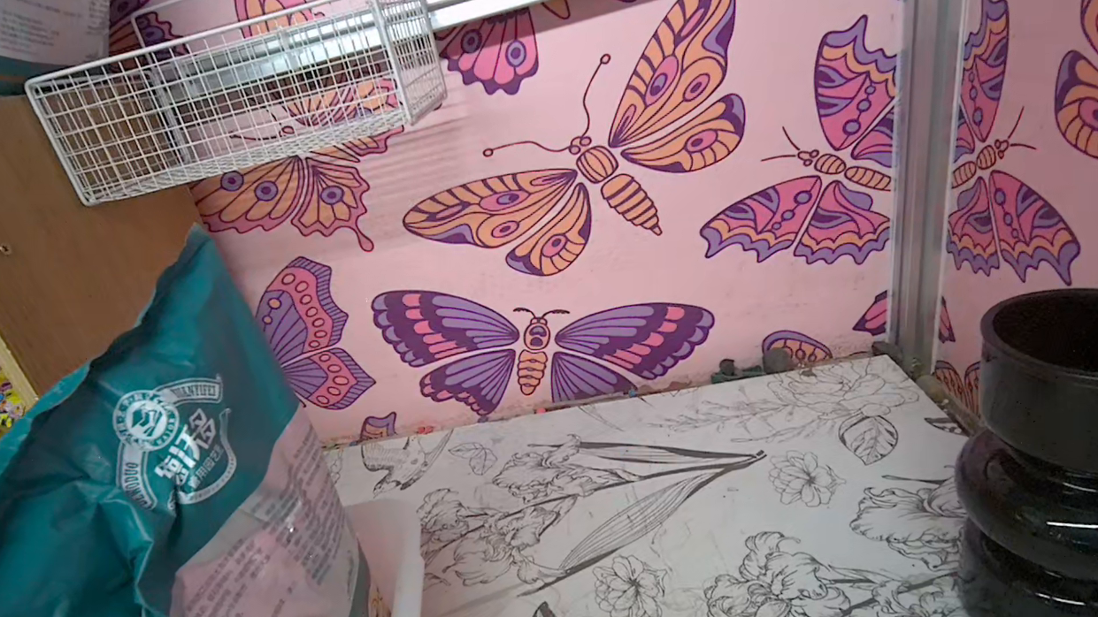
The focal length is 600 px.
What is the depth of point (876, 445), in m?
0.51
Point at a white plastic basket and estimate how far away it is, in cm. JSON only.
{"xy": [308, 77], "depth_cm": 57.0}
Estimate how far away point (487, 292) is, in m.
0.66
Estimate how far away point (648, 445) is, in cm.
58.3
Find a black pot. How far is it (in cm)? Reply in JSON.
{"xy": [1040, 537], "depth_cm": 30.7}
